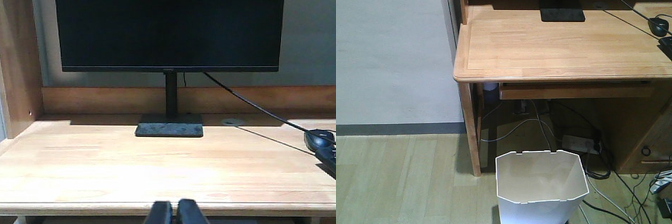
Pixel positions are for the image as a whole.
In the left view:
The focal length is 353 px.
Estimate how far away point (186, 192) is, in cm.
60.7
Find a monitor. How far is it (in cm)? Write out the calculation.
Location: (168, 20)
Endpoints: (61, 56), (278, 56)
Size in pixels = 278 - 61 = 217 px
Real size ≈ 51.8 cm
Depth = focal length × real size / size in pixels = 353 × 51.8 / 217 = 84.3 cm
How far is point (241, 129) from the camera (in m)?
0.94
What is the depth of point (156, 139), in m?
0.86
